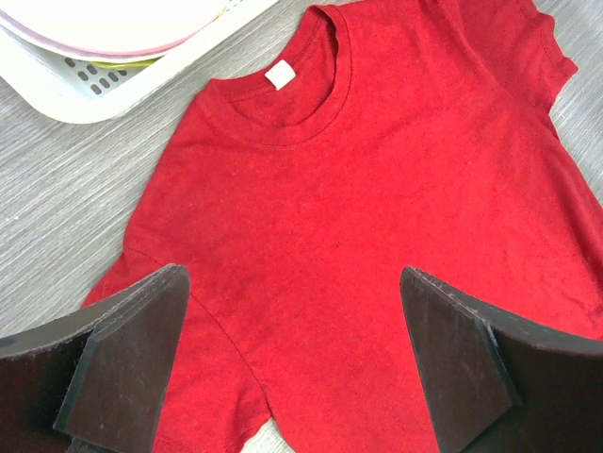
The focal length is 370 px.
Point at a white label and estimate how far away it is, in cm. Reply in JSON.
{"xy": [281, 73], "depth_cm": 37.6}
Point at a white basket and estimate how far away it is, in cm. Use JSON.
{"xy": [114, 93], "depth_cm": 24.0}
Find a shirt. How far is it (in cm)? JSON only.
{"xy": [409, 150], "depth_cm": 41.4}
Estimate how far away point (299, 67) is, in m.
0.386
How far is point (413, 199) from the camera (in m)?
0.408
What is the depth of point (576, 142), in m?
0.492
